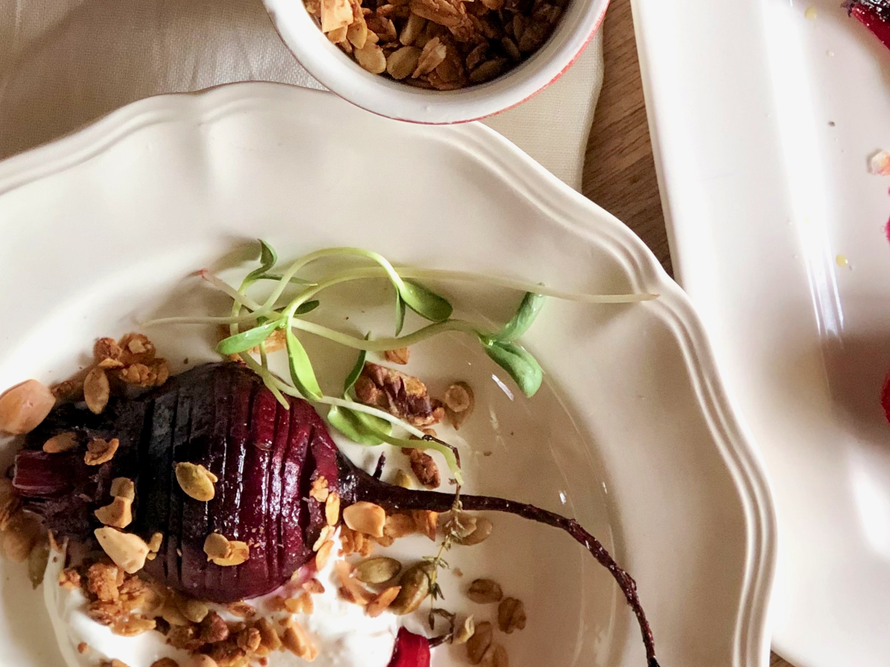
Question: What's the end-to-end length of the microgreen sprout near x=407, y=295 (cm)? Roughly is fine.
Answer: ~12 centimetres

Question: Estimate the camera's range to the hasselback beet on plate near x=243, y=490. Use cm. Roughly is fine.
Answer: ~40 centimetres

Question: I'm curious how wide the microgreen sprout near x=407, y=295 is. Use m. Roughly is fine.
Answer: ~0.05 metres

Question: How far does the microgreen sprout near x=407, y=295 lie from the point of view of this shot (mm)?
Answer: ~406 millimetres

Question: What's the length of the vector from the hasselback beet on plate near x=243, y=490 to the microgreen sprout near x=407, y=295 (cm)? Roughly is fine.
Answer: ~6 centimetres

